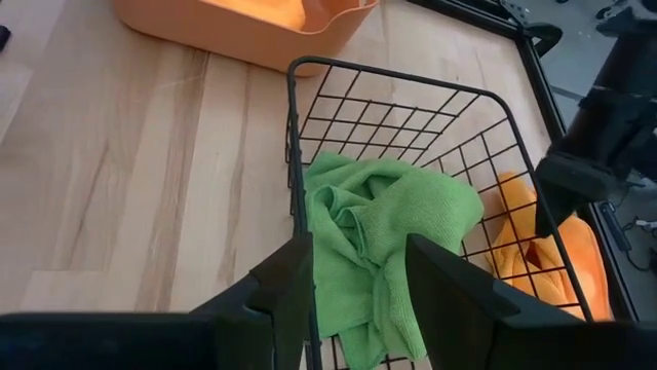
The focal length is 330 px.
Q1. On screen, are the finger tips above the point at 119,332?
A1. Yes

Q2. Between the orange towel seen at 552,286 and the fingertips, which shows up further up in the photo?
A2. The fingertips

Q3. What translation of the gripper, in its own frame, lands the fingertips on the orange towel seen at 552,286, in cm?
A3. Right 22.3 cm / down 16.5 cm / forward 19.3 cm

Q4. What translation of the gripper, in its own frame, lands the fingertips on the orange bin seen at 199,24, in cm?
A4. Left 13.8 cm / up 9.0 cm / forward 26.0 cm

